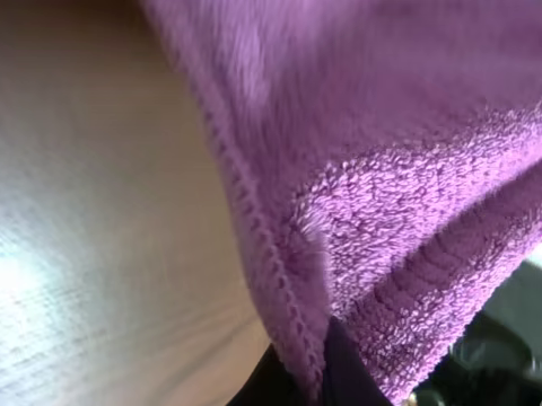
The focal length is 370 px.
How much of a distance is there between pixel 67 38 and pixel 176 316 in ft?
0.426

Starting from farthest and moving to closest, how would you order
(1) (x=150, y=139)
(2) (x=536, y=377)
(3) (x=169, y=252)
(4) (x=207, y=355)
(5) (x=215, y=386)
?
(2) (x=536, y=377), (5) (x=215, y=386), (4) (x=207, y=355), (3) (x=169, y=252), (1) (x=150, y=139)

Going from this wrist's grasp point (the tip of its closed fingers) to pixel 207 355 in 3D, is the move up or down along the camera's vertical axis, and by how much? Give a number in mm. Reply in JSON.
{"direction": "down", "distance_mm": 55}

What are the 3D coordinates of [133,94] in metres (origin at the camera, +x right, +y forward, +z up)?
(-0.046, 0.128, 0.037)

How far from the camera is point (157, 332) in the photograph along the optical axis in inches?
7.24

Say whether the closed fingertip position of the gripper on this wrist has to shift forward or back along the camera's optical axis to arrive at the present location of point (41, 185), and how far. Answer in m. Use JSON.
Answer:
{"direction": "forward", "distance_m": 0.028}

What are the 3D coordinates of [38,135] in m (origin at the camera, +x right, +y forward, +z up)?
(-0.069, 0.116, 0.020)

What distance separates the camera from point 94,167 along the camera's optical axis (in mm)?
130

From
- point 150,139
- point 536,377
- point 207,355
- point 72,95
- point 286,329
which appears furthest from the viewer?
point 536,377

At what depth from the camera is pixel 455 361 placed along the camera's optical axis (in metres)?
0.433

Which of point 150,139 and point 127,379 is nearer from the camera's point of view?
point 150,139

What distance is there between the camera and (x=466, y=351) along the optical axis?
0.440 meters

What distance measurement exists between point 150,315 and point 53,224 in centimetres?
6.6

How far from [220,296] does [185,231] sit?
5.3cm

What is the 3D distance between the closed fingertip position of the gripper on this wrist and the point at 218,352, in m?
0.146

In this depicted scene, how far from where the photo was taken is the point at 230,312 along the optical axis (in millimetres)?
215

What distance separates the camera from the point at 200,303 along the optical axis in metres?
0.195

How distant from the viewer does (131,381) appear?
18.8 cm

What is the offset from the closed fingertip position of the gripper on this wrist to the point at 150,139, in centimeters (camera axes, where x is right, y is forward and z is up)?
(-5.2, 4.4, 5.7)

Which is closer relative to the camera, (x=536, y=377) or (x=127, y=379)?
(x=127, y=379)

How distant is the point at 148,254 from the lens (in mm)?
160

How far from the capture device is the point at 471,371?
41.9 centimetres

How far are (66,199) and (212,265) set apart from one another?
78mm

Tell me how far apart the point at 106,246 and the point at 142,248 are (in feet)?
0.049

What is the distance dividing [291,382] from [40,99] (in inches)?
4.14

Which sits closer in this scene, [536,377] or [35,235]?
[35,235]

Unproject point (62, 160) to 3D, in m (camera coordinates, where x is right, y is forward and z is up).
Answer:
(-0.066, 0.123, 0.014)
